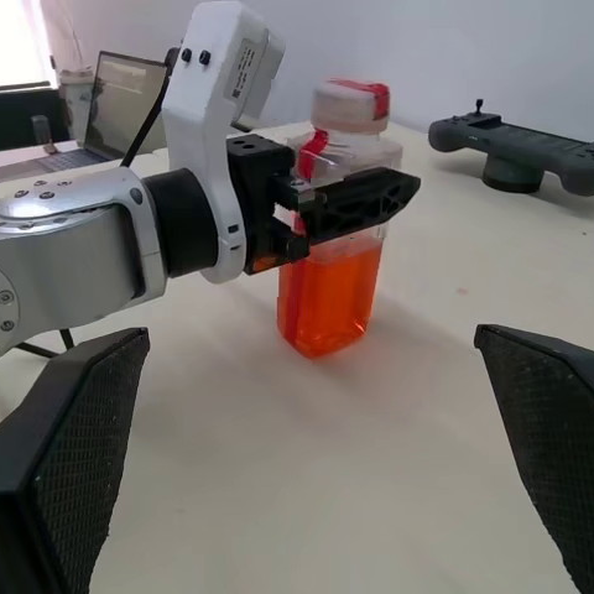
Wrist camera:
Operator: Compared to 5.9 centimetres, is the cap near (347, 105) wider? Answer yes or no.
Robot: no
Operator: Who is nearer to the camera, the bottle or the cap near (347, 105)?
Robot: That's the cap.
Operator: Looking at this picture, how long is the cap near (347, 105)?
Robot: 4.1 centimetres or so.
